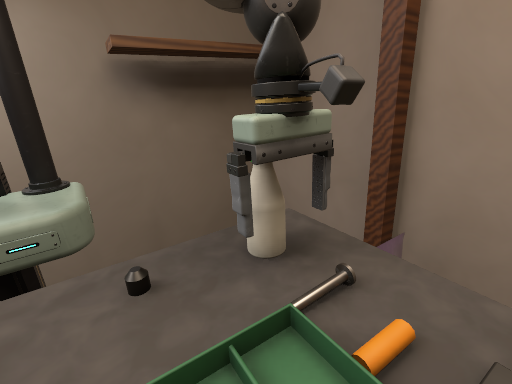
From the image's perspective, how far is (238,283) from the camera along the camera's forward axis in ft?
1.066

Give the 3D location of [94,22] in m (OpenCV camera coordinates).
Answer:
(-0.835, -0.877, 1.396)

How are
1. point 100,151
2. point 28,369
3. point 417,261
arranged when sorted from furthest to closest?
point 100,151 > point 417,261 > point 28,369

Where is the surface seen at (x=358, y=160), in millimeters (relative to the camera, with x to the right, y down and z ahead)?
(592, -182, 1558)

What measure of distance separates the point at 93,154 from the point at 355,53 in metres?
1.545

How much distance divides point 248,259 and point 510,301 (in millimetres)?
1322

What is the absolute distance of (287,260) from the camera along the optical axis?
0.365 metres

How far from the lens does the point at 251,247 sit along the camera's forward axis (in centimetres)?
37.3

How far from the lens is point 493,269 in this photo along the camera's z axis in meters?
1.123

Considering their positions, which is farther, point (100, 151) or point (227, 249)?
point (100, 151)

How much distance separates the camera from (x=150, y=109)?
1643 mm

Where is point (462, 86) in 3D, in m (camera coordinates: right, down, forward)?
(0.822, -0.420, 1.074)

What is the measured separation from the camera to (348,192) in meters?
1.670

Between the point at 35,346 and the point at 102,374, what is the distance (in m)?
0.086

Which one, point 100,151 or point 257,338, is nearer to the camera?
point 257,338

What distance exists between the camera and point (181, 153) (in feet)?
5.953

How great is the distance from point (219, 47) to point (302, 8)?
1435mm

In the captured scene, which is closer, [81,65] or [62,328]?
[62,328]

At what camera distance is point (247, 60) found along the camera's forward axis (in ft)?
6.273

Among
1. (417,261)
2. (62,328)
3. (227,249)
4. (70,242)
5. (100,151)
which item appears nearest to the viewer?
(62,328)

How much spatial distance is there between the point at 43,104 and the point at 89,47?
376 mm

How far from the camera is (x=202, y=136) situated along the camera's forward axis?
6.123ft

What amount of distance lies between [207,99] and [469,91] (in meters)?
1.412
